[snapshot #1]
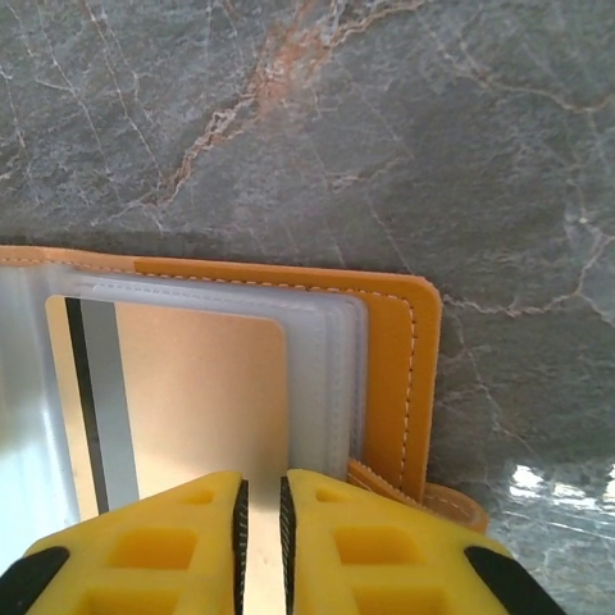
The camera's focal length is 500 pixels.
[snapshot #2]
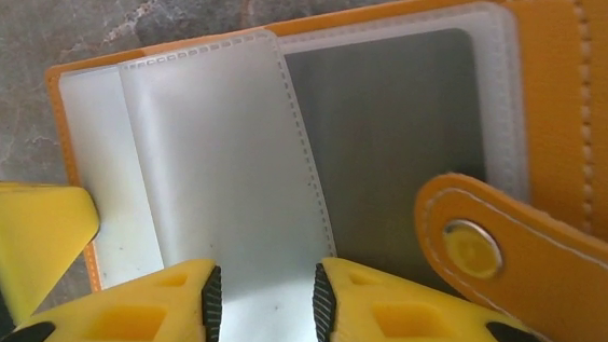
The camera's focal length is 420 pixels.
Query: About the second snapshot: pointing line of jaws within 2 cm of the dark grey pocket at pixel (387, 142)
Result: No.
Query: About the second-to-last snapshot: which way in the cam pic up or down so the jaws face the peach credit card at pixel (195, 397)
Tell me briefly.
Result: Camera frame says up.
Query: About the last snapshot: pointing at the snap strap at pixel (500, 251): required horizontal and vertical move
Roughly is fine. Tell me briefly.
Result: It needs 3 cm to the right and 3 cm up.
